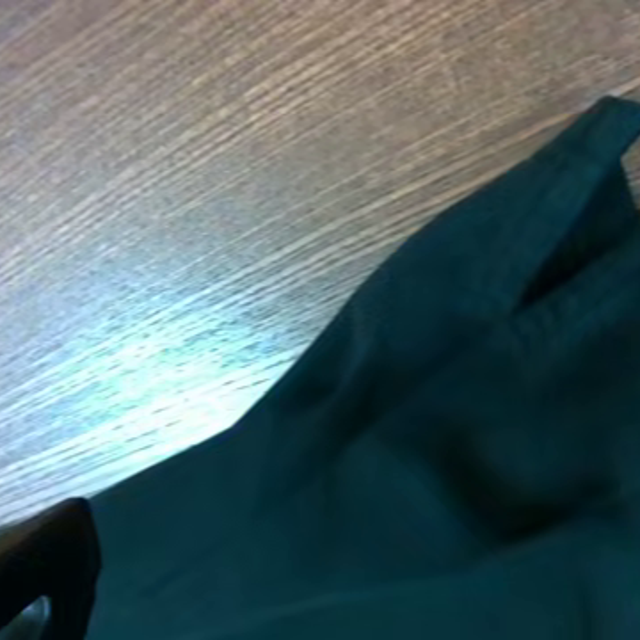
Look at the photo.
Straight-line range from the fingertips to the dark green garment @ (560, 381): 6cm.
